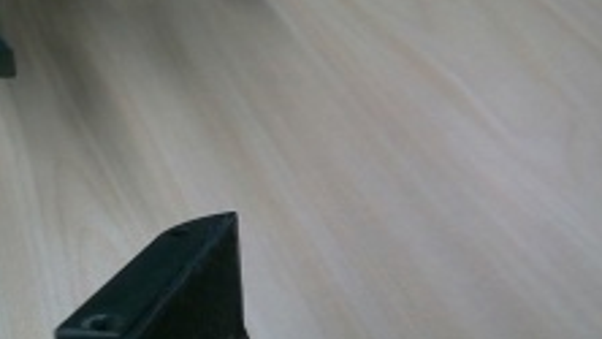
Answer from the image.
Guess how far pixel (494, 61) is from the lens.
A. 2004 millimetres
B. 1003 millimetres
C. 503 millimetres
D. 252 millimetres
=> D
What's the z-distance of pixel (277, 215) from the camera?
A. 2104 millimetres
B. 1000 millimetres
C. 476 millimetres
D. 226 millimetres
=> D
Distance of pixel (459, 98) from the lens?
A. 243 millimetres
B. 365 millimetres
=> A
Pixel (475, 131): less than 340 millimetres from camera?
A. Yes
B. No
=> A
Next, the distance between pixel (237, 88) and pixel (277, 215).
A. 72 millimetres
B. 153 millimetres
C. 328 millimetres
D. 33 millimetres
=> A
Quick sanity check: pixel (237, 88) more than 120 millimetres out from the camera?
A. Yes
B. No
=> A
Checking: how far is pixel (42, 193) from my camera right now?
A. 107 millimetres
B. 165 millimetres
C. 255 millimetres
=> C
